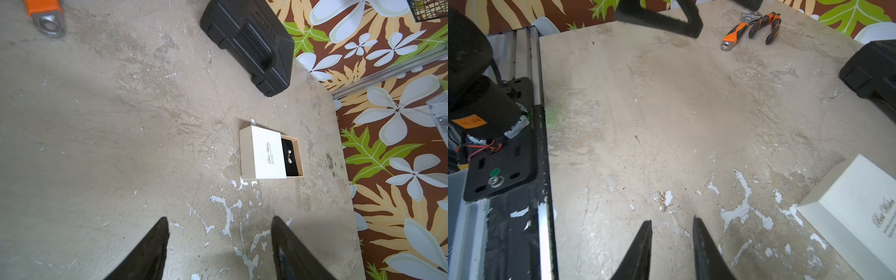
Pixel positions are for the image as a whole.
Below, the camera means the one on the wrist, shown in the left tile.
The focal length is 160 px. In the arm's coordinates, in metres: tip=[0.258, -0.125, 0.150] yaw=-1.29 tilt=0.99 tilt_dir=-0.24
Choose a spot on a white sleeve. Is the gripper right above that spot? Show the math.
White sleeve: pixel (263, 152)
Spot straight below the gripper: (157, 211)
Offset right in the picture ≈ 0.170 m
Offset up in the picture ≈ 0.091 m
Picture right, in the arm's axes = (cos(yaw), sin(yaw)) = (cos(-1.29), sin(-1.29)) = (0.277, -0.961)
Picture up, in the arm's axes = (-sin(yaw), cos(yaw)) = (0.961, 0.277)
Move = offset right · picture right + offset up · picture up = 0.170 · (0.277, -0.961) + 0.091 · (0.961, 0.277) = (0.135, -0.138) m
Goal = tip + move = (0.258, -0.125) + (0.135, -0.138) = (0.393, -0.263) m
Distance to move = √(0.135² + (-0.138)²) = 0.193 m
Lined up (within 0.02 m)? 0.193 ≥ 0.02, so no
